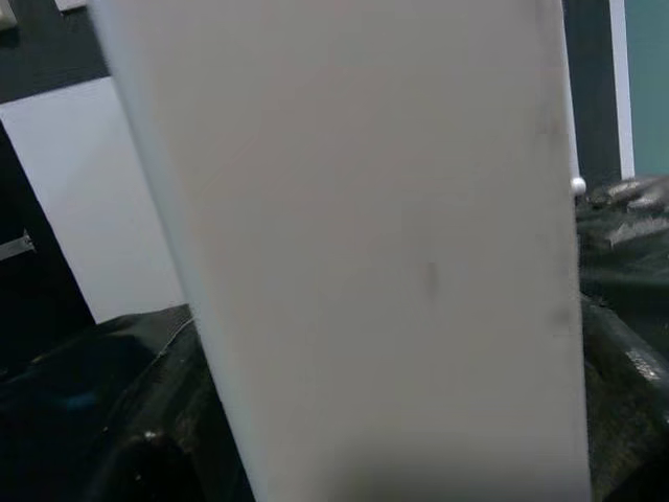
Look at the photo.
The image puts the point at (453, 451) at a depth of 59 millimeters.
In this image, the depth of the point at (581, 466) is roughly 61 millimeters.
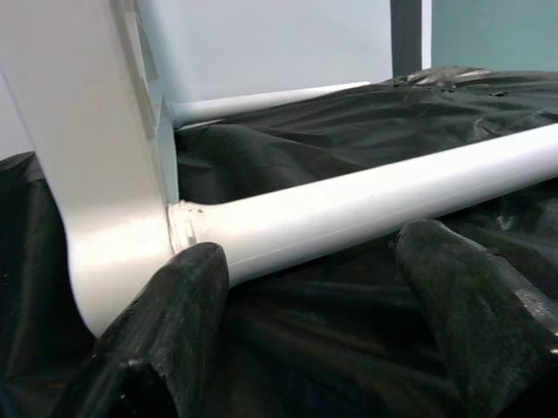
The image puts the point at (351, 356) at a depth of 104 millimeters.
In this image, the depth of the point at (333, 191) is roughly 120 millimeters.
